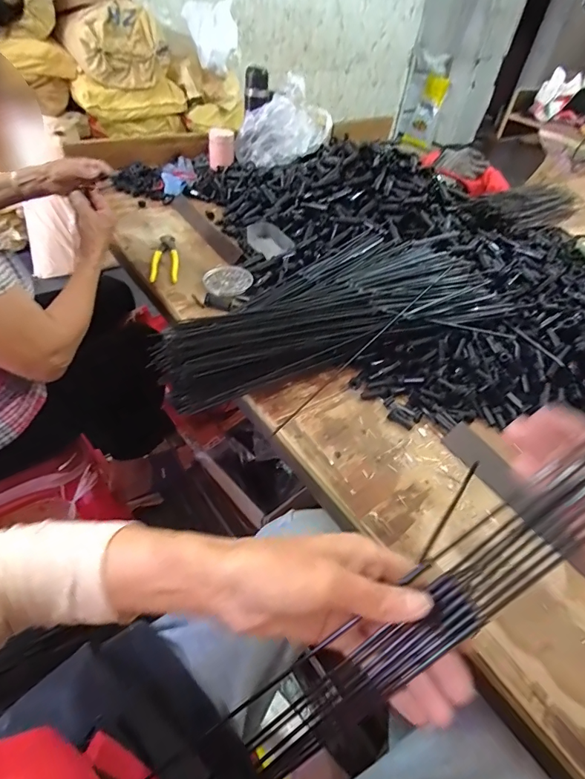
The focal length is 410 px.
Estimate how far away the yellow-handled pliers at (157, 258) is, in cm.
83.6
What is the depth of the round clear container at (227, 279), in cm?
80.5
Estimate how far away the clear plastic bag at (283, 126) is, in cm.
110.5
